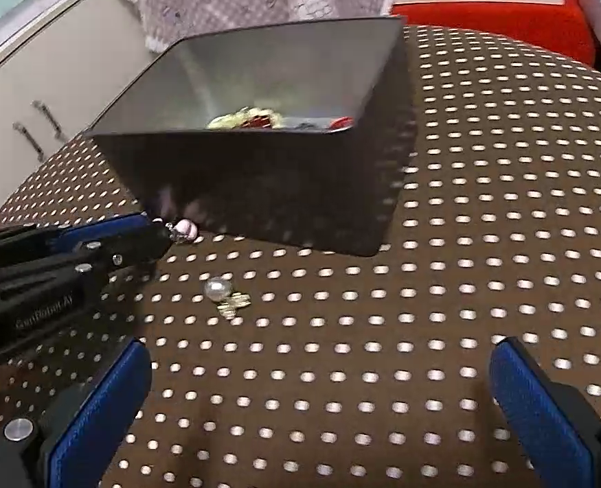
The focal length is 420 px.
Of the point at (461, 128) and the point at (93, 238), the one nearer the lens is the point at (93, 238).
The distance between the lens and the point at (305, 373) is 15.8cm.
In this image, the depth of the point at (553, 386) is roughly 8.0cm.
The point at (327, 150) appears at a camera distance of 13.9cm.
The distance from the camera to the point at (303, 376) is 15.8cm.
